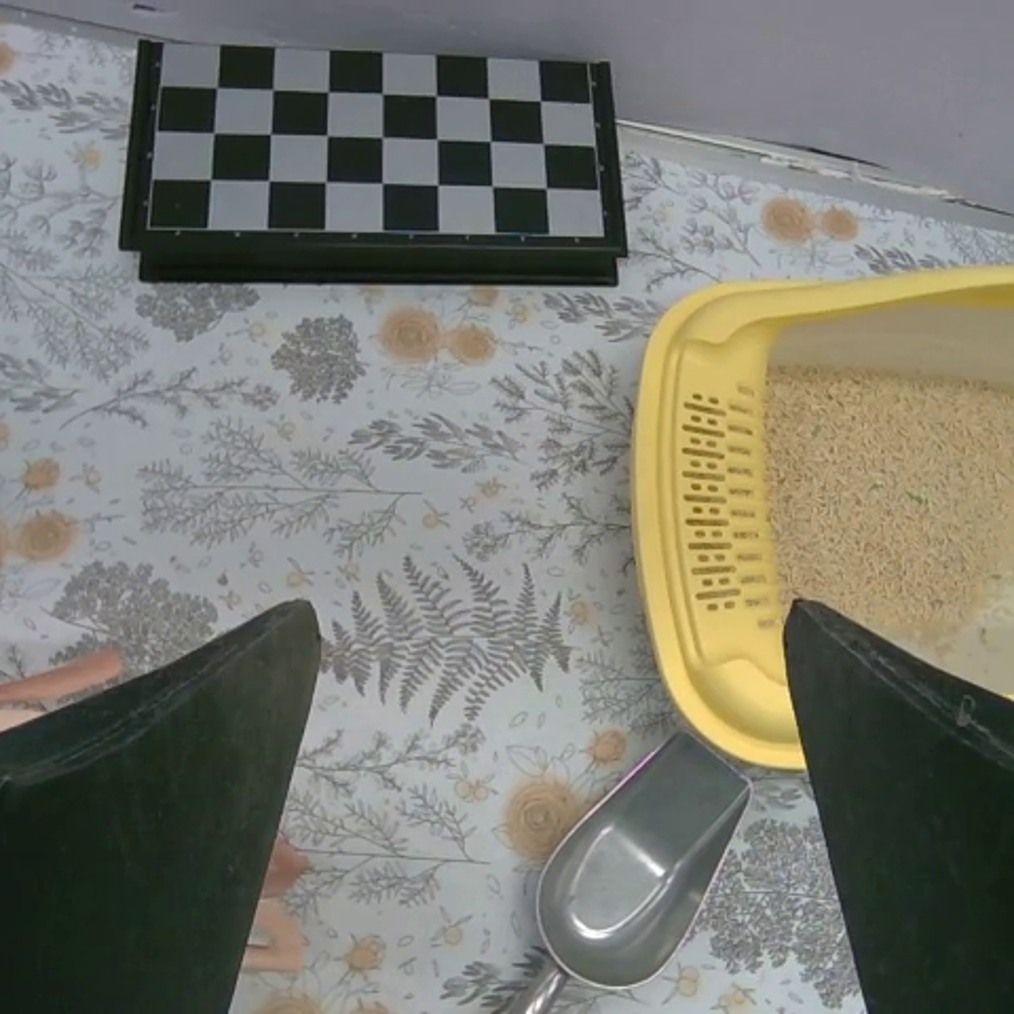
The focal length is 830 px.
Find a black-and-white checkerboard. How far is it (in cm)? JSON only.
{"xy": [273, 138], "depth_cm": 53.3}
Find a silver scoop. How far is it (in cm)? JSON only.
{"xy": [626, 881], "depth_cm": 47.0}
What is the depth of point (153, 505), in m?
0.496
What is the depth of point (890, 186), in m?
0.639
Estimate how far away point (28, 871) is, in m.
0.069
